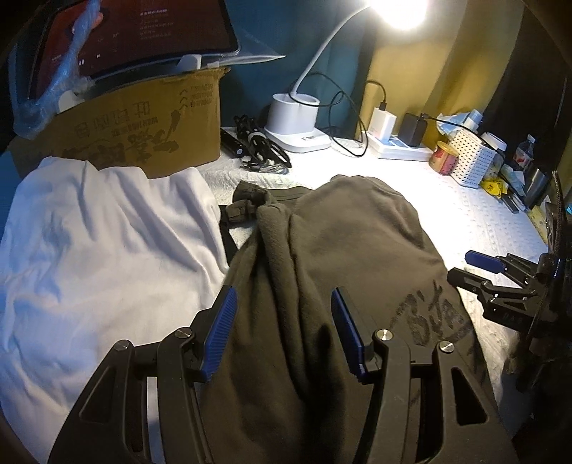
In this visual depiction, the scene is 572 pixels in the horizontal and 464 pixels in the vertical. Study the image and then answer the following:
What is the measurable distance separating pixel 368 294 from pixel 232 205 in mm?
147

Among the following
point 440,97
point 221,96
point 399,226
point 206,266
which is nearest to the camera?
point 206,266

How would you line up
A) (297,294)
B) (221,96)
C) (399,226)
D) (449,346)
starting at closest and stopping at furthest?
1. (449,346)
2. (297,294)
3. (399,226)
4. (221,96)

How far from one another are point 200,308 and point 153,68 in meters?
0.223

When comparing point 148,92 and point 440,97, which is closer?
point 148,92

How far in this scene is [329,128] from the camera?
0.395 meters

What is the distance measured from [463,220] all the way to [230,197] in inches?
14.51

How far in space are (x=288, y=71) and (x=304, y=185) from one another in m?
0.209

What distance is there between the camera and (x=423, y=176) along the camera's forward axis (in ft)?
1.160

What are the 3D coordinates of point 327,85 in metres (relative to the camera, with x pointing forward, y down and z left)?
(0.318, -0.267, -0.077)

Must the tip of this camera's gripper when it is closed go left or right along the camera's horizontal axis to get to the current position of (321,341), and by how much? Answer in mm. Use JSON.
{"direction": "right", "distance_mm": 23}

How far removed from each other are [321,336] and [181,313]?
92mm

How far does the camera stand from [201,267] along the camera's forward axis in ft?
0.508

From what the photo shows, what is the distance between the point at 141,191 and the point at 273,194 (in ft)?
0.418

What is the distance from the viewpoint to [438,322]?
5.95 inches

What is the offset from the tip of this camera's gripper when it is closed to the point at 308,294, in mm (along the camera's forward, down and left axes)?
(9, 3, -16)

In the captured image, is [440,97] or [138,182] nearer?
[138,182]

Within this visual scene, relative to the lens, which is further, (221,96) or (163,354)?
(221,96)

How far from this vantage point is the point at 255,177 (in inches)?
9.70

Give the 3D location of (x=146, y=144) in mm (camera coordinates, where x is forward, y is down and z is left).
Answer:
(191, -100, 150)

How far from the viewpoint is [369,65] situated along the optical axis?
0.932ft

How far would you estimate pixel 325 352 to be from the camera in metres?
0.116

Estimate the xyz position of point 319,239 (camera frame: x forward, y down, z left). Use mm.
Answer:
(189, 3, -31)

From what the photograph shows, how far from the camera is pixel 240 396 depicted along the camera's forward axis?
0.332 feet

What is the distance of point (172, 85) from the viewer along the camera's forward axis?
0.522 feet

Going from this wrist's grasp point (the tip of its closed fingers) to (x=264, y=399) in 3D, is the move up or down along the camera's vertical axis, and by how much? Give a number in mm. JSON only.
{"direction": "down", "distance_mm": 58}

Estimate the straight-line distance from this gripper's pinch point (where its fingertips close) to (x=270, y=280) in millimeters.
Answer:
14
